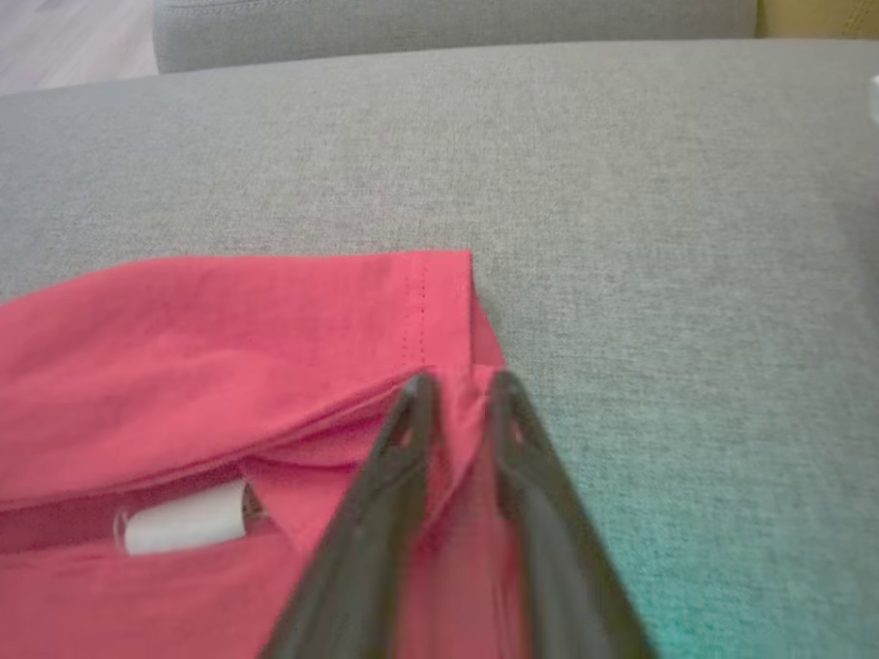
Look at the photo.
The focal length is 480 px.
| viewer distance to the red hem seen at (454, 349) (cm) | 11.6 |
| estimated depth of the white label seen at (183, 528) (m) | 0.102 |
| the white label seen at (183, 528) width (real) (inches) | 0.5 |
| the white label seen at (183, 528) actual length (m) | 0.030 |
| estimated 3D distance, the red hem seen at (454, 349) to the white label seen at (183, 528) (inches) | 2.8 |
